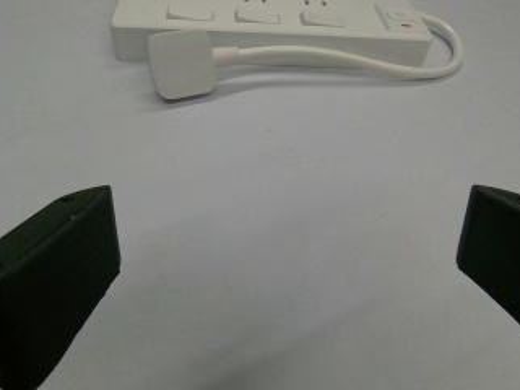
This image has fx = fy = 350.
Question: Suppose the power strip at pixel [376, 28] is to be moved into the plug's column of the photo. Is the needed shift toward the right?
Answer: no

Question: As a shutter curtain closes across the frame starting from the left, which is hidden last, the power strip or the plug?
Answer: the power strip

